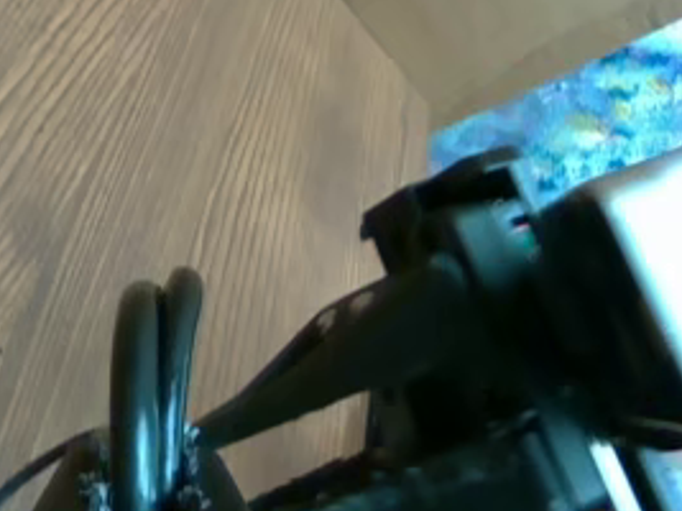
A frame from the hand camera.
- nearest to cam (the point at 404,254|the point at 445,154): The point at 404,254
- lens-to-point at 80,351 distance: 0.437 m
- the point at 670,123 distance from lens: 1.000 m
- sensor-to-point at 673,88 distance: 0.968 m
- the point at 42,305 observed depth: 0.424 m
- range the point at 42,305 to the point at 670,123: 0.790 m
